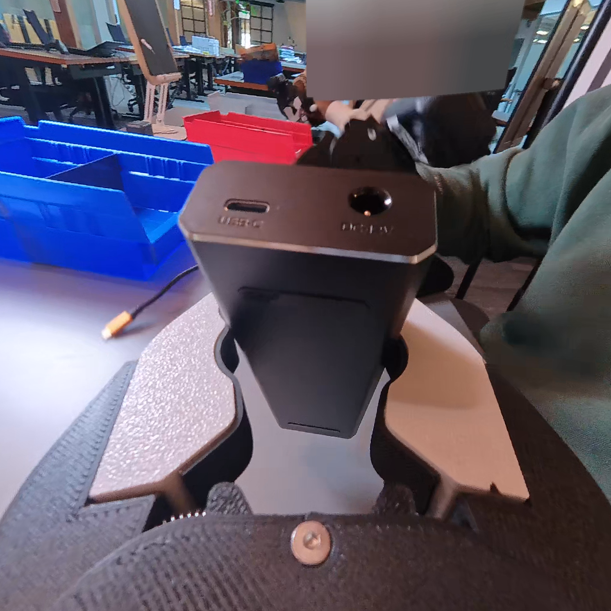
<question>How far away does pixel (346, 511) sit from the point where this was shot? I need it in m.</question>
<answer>0.197</answer>
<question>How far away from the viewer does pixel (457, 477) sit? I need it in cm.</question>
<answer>6.1</answer>
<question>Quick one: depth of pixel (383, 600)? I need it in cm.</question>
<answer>4.3</answer>
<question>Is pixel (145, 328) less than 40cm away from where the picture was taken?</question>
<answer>Yes.</answer>
